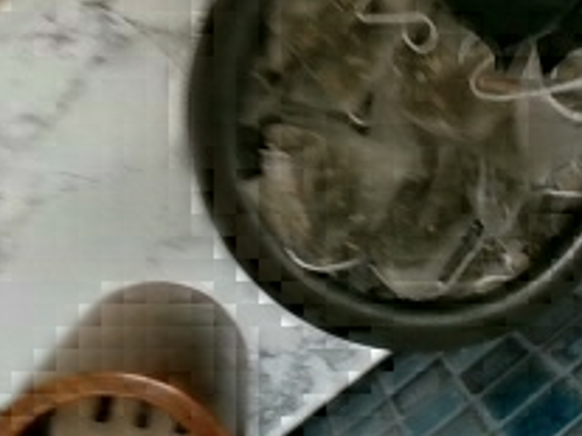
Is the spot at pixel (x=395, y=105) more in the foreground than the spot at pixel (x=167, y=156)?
yes
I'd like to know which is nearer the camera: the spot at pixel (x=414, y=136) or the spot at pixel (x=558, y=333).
The spot at pixel (x=414, y=136), I think.
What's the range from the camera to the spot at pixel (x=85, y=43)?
I'd estimate 41.2 centimeters.
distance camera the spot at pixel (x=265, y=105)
Roughly 28.1 centimeters.
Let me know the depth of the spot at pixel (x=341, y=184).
About 27.4 centimeters.
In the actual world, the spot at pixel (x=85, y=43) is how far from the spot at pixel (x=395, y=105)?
Looks like 18.9 centimeters.
